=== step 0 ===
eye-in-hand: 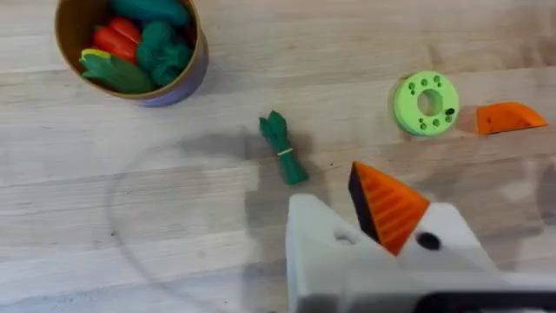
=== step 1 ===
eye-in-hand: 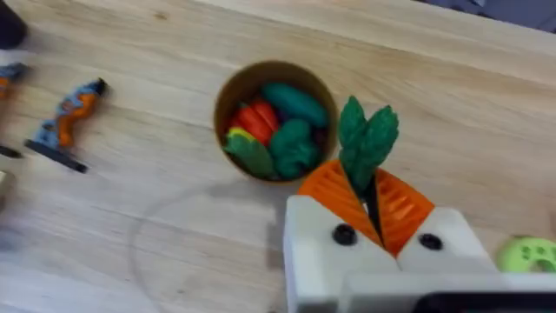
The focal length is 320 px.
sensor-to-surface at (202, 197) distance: 16.5 in
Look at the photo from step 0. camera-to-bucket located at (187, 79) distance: 13.5 in
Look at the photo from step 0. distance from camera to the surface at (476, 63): 18.4 in
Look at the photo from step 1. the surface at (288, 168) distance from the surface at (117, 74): 11.3 in
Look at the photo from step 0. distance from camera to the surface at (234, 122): 16.6 in
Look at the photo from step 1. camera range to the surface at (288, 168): 14.1 in
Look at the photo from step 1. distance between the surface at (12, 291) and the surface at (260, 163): 13.8 in
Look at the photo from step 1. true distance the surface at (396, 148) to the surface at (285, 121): 6.7 in
